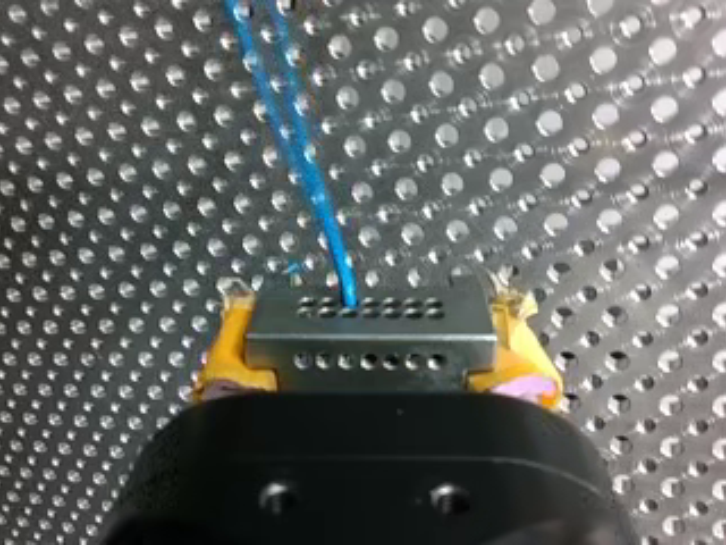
The camera's distance to the spot at (x=518, y=37) comes out to 0.255m.
The vector from the spot at (x=502, y=321) to the spot at (x=450, y=350) has a length of 0.017m.
Of the spot at (x=534, y=518) and the spot at (x=647, y=378), the more remote from the camera is the spot at (x=647, y=378).
